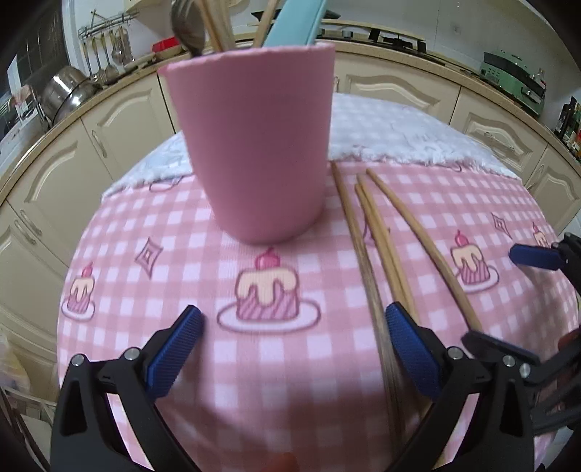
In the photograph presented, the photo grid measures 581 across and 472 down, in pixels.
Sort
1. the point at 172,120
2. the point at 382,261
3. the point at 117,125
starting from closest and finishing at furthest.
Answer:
the point at 382,261 < the point at 117,125 < the point at 172,120

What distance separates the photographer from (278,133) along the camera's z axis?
0.083 m

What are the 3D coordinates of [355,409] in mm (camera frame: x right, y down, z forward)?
(31, 81, 84)

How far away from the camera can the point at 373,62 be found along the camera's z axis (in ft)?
1.519

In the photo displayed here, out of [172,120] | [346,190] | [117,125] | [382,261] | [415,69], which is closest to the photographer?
[382,261]

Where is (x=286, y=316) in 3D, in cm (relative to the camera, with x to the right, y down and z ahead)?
(-0.3, 3.9, 11.5)

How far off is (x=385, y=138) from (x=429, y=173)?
65 mm

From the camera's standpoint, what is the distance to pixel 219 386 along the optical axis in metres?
0.092

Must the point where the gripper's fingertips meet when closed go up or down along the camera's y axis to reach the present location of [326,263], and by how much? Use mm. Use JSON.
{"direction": "up", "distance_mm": 22}

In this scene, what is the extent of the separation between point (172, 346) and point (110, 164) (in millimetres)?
1027

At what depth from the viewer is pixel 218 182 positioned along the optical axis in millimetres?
106

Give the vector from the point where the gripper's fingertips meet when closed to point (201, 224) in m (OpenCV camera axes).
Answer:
(-0.066, -0.048, 0.022)

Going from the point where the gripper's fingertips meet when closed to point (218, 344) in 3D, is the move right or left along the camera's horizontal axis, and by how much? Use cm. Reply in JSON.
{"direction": "left", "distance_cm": 3.9}

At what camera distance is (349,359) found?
0.100 metres

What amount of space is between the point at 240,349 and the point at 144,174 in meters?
0.203

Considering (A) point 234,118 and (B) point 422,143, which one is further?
(B) point 422,143

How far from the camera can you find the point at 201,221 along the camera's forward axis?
0.507 ft

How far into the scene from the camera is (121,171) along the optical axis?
29.57 inches

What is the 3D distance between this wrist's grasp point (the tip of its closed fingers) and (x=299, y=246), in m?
0.034

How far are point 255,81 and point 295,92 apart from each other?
0.054 ft

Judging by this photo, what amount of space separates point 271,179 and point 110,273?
0.143 metres

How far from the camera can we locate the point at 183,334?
89 millimetres

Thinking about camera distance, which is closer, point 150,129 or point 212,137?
point 212,137

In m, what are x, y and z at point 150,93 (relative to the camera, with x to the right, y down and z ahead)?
(-0.670, -0.702, 0.714)

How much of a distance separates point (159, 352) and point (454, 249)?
7.43 inches

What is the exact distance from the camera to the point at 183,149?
217mm

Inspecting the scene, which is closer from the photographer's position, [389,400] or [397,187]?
[389,400]
